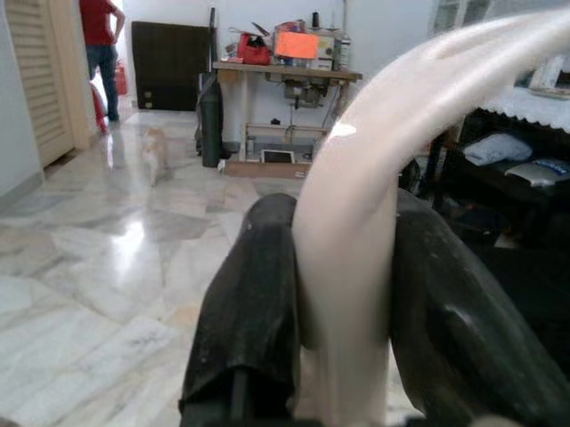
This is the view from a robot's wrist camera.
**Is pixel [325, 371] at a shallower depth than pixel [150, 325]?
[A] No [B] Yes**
B

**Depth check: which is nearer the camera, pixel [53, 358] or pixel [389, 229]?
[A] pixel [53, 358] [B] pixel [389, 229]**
B

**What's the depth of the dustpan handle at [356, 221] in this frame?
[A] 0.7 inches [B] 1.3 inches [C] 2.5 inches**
C

